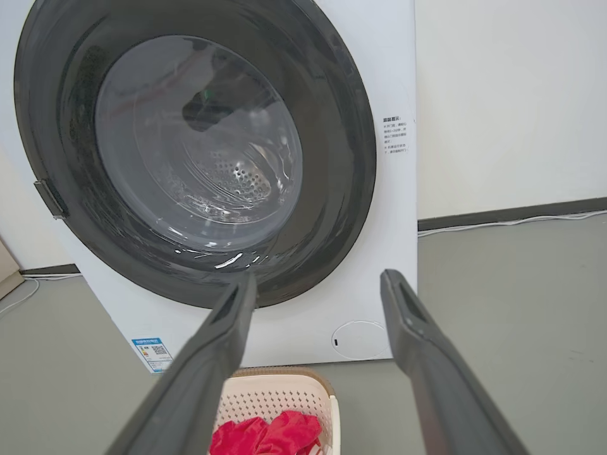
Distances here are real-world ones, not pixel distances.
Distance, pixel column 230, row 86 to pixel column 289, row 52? 4.3 inches
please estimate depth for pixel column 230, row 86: 17.8 inches
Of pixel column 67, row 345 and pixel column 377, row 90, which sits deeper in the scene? pixel column 67, row 345
